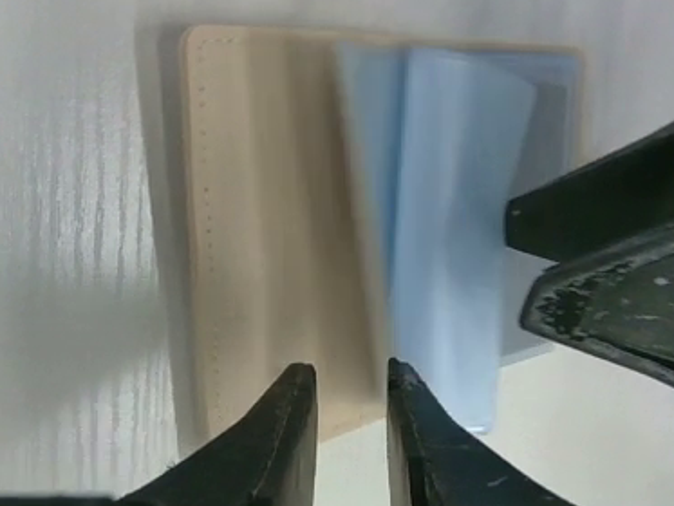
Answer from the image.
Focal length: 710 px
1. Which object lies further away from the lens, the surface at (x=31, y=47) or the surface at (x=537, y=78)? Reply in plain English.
Of the surface at (x=31, y=47) and the surface at (x=537, y=78), the more remote from the camera is the surface at (x=537, y=78).
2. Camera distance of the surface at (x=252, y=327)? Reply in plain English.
The surface at (x=252, y=327) is at a depth of 17.1 cm.
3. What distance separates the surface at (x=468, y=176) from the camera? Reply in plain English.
The depth of the surface at (x=468, y=176) is 20.4 cm.
